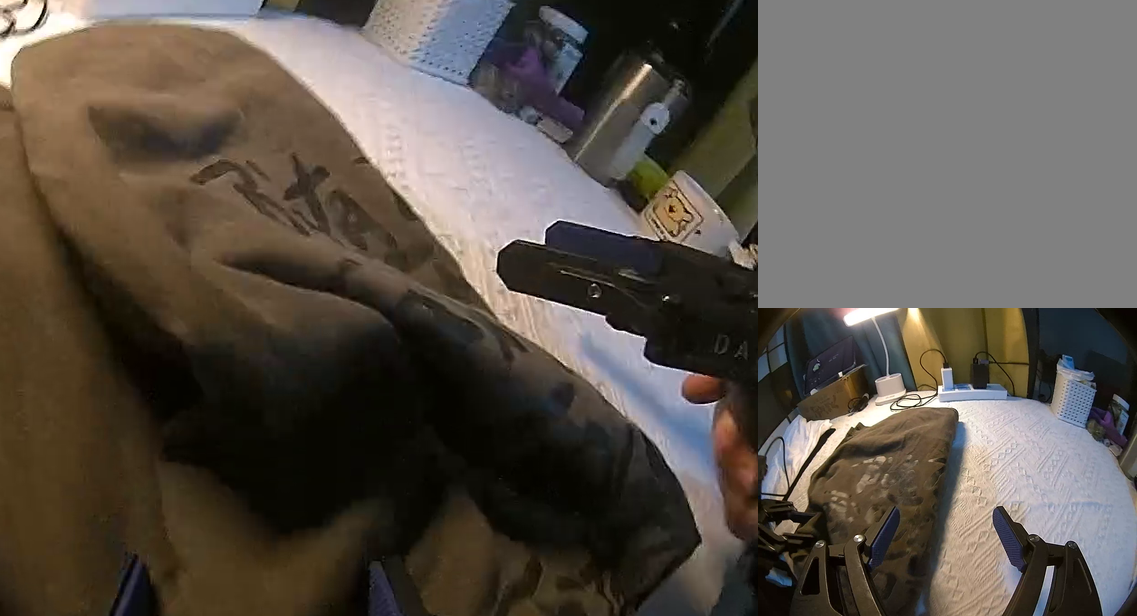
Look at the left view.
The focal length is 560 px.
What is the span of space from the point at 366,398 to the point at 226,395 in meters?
0.03

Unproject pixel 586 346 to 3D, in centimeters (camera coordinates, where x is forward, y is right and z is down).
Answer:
(30.8, 12.1, 1.7)

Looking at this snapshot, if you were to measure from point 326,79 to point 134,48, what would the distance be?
0.20 metres

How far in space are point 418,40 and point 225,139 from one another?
1.270ft

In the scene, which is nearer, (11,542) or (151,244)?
(11,542)

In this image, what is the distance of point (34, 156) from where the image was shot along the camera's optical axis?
0.14 m

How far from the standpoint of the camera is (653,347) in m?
0.15

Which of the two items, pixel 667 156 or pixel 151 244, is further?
pixel 667 156

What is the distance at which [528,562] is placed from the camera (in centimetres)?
14.6

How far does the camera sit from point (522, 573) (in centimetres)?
14.2

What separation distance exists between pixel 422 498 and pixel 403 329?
0.144 ft

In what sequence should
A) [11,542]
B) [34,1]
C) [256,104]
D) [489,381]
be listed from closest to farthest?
[11,542] → [489,381] → [256,104] → [34,1]

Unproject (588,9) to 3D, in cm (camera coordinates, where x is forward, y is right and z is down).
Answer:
(66.8, 31.3, -43.2)

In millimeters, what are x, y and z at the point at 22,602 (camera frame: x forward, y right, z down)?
(79, -67, 55)

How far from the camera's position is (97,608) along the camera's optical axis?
0.07 meters

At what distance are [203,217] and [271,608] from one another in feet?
0.34

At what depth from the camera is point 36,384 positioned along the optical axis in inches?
4.37

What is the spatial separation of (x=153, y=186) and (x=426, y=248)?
119mm

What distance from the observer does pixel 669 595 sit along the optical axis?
0.697ft

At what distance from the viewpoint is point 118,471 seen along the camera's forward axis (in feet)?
0.36

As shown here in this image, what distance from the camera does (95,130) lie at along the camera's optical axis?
159 mm

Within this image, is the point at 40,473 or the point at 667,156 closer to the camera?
the point at 40,473

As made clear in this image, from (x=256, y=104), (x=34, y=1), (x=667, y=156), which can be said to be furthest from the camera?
(x=667, y=156)
